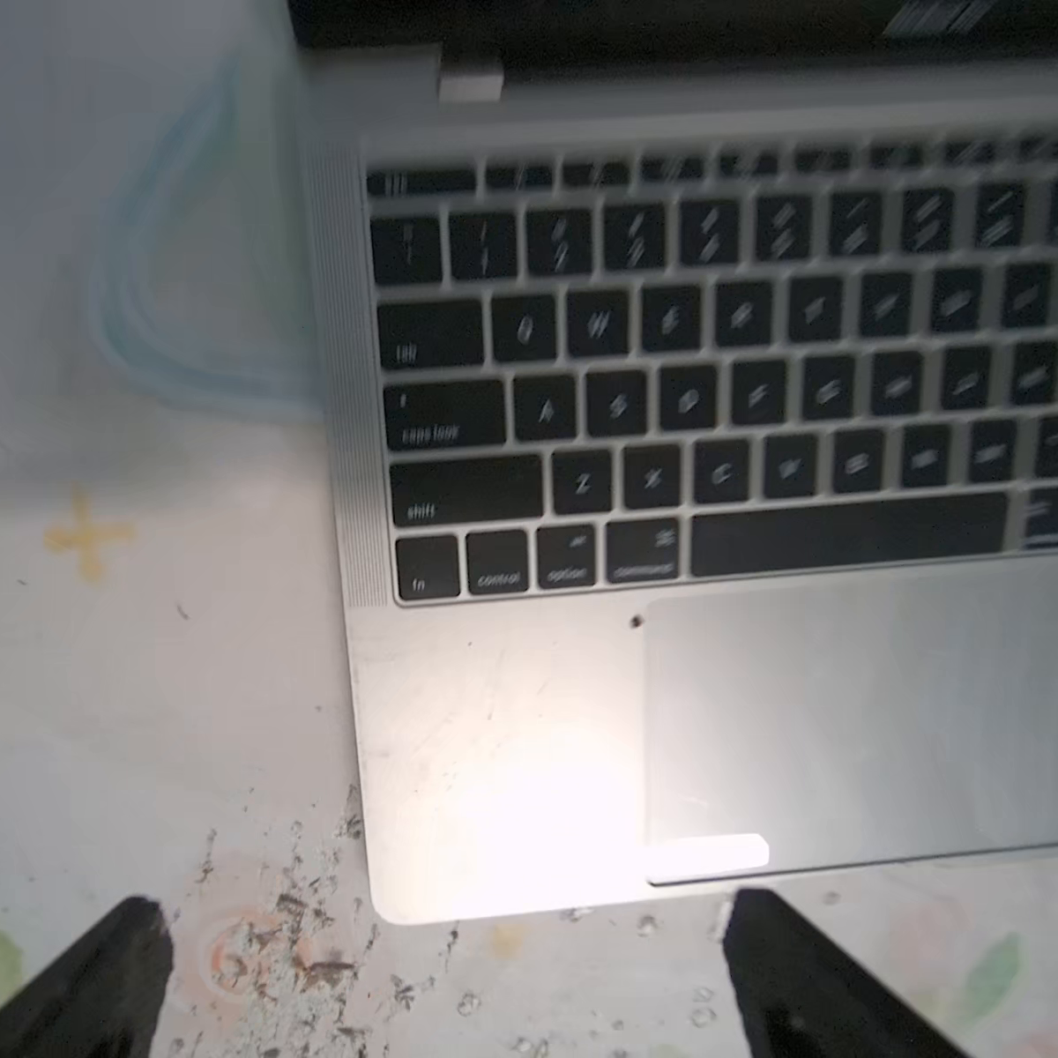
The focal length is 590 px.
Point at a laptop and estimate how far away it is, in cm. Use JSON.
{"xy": [815, 314], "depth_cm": 15.5}
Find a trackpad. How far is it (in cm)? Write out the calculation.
Location: (868, 721)
Opposite edges: (864, 574), (889, 860)
Span in the image = √((889 - 864)² + (860 - 574)²) = 287 px
Actual span ≈ 9.0 cm
Distance = focal length · actual span / span in the image = 590 · 9.0 / 287 = 18.5 cm
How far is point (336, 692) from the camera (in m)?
0.177
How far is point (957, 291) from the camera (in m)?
0.156
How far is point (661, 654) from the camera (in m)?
0.174
